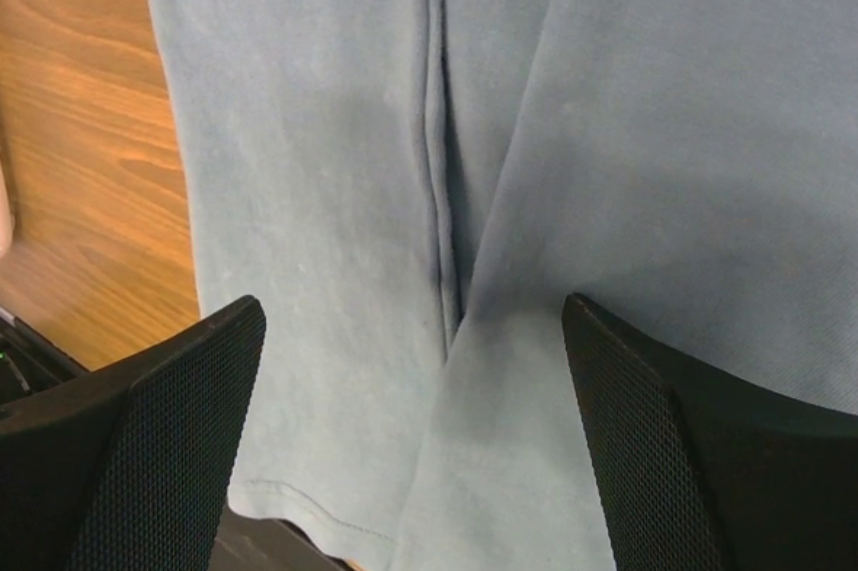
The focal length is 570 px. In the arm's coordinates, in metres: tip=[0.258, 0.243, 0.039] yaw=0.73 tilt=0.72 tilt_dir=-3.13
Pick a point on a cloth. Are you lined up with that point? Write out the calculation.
Cloth: at (476, 102)
Where the gripper would land if it went straight down: (453, 274)
Gap right in the image ≈ 0.005 m
Gap up in the image ≈ 0.049 m
Image right, in the arm's axes = (cos(yaw), sin(yaw)) = (cos(0.73), sin(0.73)) = (0.745, 0.667)
Image up, in the arm's axes = (-sin(yaw), cos(yaw)) = (-0.667, 0.745)
Move = gap right × image right + gap up × image up = 0.005 × (0.745, 0.667) + 0.049 × (-0.667, 0.745) = (-0.029, 0.040) m
Target = tip + move = (0.258, 0.243) + (-0.029, 0.040) = (0.229, 0.283) m
Length of the move = √((-0.029)² + 0.040²) = 0.049 m
Lined up (within 0.02 m)? 0.049 ≥ 0.02, so no
